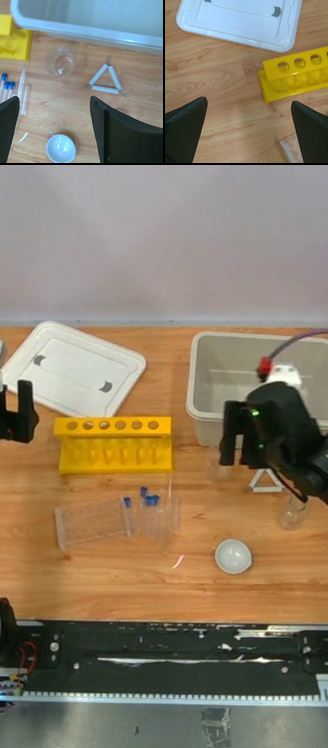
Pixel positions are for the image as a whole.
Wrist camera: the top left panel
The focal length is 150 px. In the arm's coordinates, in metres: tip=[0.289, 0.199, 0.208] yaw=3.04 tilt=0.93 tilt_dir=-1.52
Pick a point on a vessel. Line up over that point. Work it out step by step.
Vessel: pixel (60, 61)
Spot straight below the gripper: (75, 93)
Error right in the picture ≈ -0.035 m
Error up in the picture ≈ 0.073 m
Picture right, in the arm's axes = (cos(yaw), sin(yaw)) = (cos(3.04), sin(3.04)) = (-0.995, 0.101)
Picture up, in the arm's axes = (-sin(yaw), cos(yaw)) = (-0.101, -0.995)
Move = error right · picture right + error up · picture up = -0.035 · (-0.995, 0.101) + 0.073 · (-0.101, -0.995) = (0.027, -0.076) m
Target = tip + move = (0.289, 0.199) + (0.027, -0.076) = (0.316, 0.123) m
Distance to move = √(0.027² + (-0.076)²) = 0.081 m
Already lined up (within 0.02 m)? 0.081 ≥ 0.02, so no
